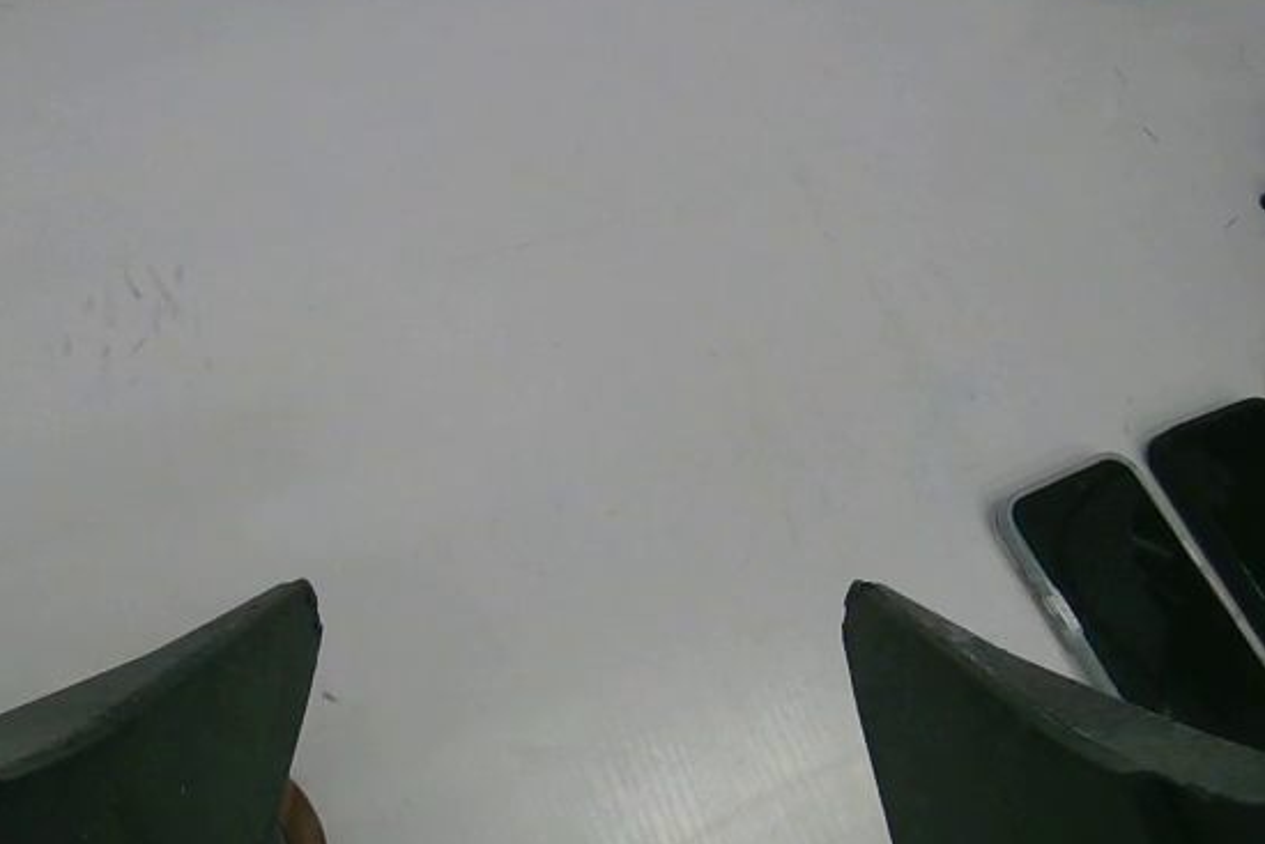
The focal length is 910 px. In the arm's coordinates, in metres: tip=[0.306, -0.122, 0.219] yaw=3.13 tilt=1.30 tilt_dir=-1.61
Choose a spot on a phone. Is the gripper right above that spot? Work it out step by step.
Phone: at (1118, 582)
Going straight down, the gripper lands at: (521, 767)
Gap right in the image ≈ 0.254 m
Gap up in the image ≈ 0.078 m
Image right, in the arm's axes = (cos(yaw), sin(yaw)) = (cos(3.13), sin(3.13)) = (-1.000, 0.012)
Image up, in the arm's axes = (-sin(yaw), cos(yaw)) = (-0.012, -1.000)
Move = gap right × image right + gap up × image up = 0.254 × (-1.000, 0.012) + 0.078 × (-0.012, -1.000) = (-0.255, -0.075) m
Goal = tip + move = (0.306, -0.122) + (-0.255, -0.075) = (0.051, -0.197) m
Length of the move = √((-0.255)² + (-0.075)²) = 0.266 m
Lined up (within 0.02 m)? 0.266 ≥ 0.02, so no
